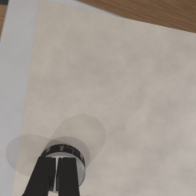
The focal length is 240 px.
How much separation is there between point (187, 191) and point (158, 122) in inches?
6.44

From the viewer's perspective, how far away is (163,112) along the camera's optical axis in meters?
0.419

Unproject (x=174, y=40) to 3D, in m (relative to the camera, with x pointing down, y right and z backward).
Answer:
(-0.089, 0.118, -0.380)

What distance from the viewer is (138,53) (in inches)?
15.00

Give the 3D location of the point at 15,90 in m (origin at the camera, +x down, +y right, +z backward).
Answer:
(-0.013, -0.136, -0.381)

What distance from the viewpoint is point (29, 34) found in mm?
354

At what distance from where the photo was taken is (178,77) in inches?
15.77

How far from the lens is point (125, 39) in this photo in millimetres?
371

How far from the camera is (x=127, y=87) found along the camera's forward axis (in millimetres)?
398

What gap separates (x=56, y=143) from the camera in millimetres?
421

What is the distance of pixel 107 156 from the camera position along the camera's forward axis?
0.439 m

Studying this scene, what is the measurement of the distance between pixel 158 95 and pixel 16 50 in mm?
242

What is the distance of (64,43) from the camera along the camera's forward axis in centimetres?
36.4

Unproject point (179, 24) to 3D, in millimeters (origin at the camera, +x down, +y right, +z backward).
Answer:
(-350, 388, -1173)

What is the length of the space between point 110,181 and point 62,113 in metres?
0.166

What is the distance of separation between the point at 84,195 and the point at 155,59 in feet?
0.945
